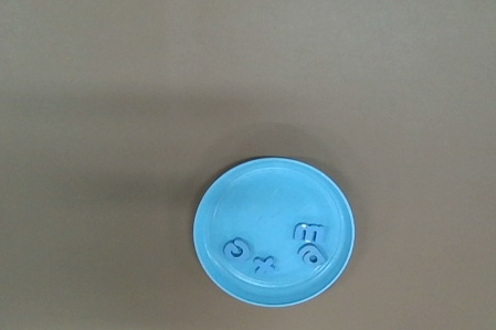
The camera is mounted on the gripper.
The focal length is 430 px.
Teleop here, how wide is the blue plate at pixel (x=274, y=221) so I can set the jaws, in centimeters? about 19.7 centimeters
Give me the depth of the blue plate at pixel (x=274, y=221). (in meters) about 0.542 meters
